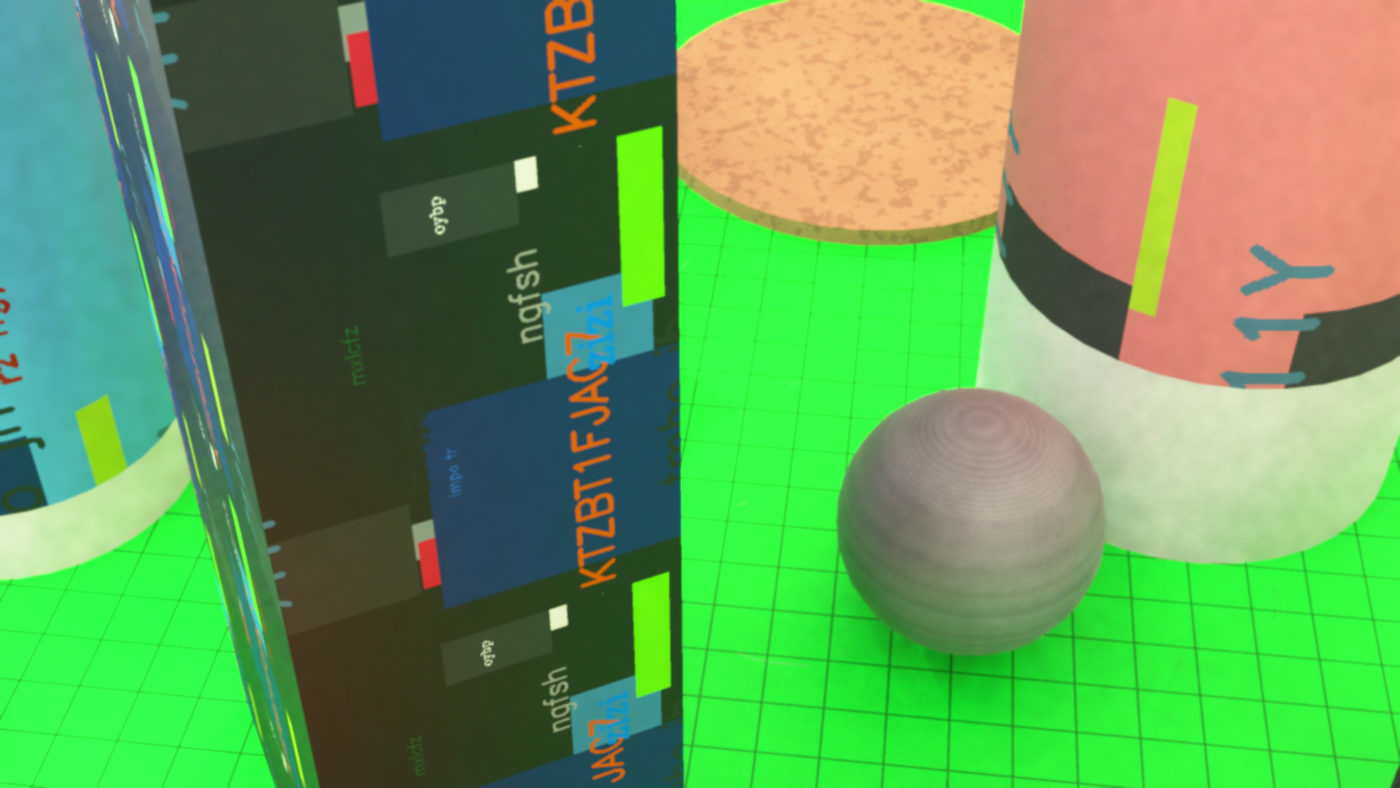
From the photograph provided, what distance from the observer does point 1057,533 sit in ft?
0.94

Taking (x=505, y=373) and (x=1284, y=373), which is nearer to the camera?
(x=505, y=373)

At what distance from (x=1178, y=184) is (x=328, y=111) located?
17.0cm

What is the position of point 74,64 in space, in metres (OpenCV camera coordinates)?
(-0.093, -0.049, 0.282)

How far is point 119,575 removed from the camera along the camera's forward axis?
325 millimetres

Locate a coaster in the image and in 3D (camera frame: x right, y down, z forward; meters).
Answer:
(849, 119), at (0.033, -0.061, 0.424)

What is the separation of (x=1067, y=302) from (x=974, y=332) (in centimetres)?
6.7

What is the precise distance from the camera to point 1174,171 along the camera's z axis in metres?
0.28

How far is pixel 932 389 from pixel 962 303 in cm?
2.7

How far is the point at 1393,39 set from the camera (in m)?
0.26

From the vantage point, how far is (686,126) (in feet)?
1.38

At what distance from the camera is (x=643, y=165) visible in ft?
0.52

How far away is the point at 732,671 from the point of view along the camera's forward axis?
12.17 inches

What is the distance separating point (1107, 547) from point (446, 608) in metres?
0.18

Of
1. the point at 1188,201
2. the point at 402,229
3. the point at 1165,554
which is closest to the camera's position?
the point at 402,229

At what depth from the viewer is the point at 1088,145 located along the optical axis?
0.947ft

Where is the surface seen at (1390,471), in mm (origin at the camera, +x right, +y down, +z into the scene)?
(125, 14, 345)

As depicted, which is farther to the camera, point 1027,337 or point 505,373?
point 1027,337
